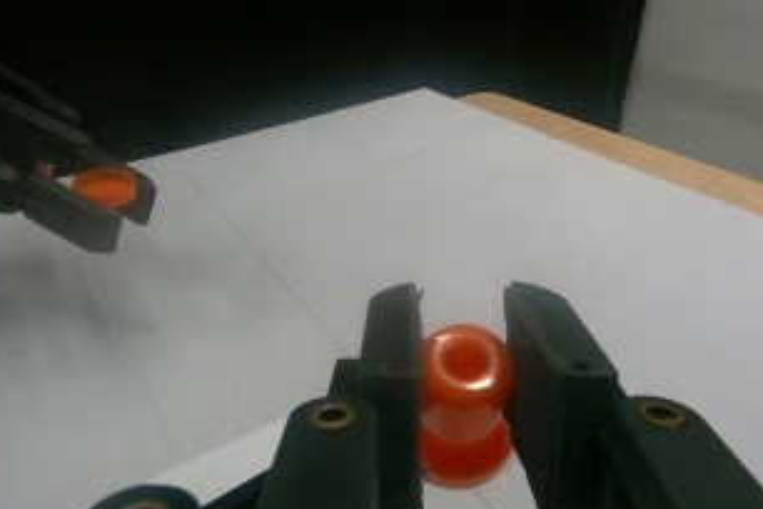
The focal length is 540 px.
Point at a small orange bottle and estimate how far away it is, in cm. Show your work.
Location: (470, 370)
Edges: (467, 325), (467, 487)
Size in the image = 487 − 325 = 162 px
Physical size ≈ 2.9 cm
Distance = focal length × physical size / size in the image = 540 × 2.9 / 162 = 9.7 cm
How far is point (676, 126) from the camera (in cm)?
161.3
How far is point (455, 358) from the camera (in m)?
0.095
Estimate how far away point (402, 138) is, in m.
0.504
